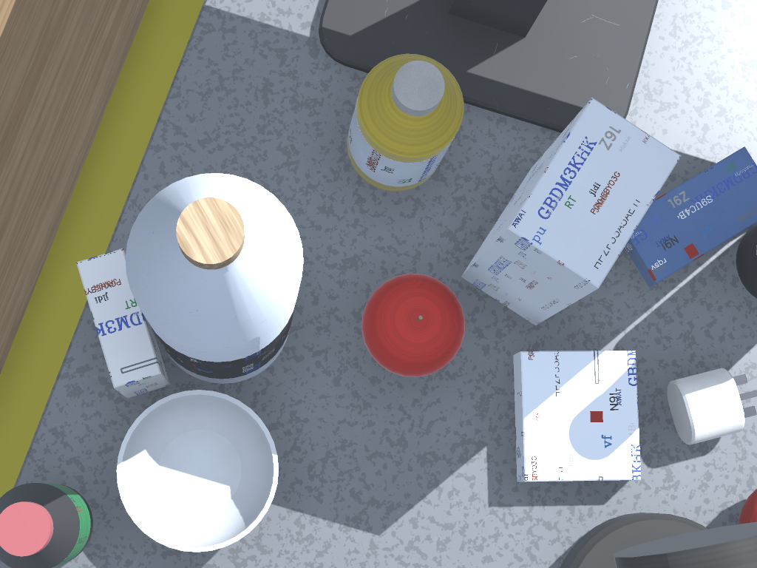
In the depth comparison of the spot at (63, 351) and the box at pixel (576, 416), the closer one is the box at pixel (576, 416).
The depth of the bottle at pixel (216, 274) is 64.7 cm.
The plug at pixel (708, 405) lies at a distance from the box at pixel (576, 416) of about 8.5 cm.
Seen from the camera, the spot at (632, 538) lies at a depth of 89.8 cm.
